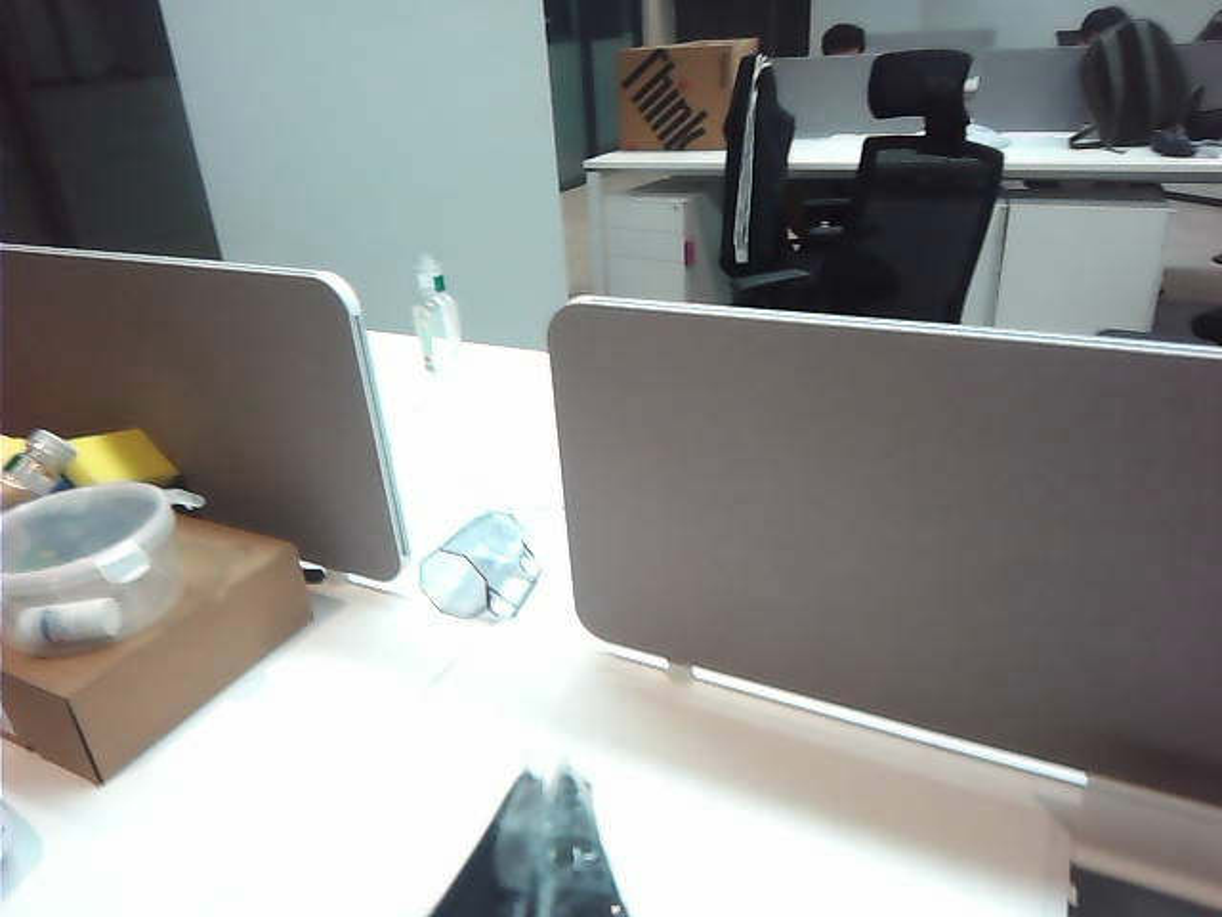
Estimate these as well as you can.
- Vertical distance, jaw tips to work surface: 45.0 cm
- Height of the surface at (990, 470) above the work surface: 25.9 cm
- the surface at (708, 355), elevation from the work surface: 31.5 cm
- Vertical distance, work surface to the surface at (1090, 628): 15.8 cm
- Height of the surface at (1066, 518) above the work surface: 23.5 cm
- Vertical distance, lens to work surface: 52.5 cm
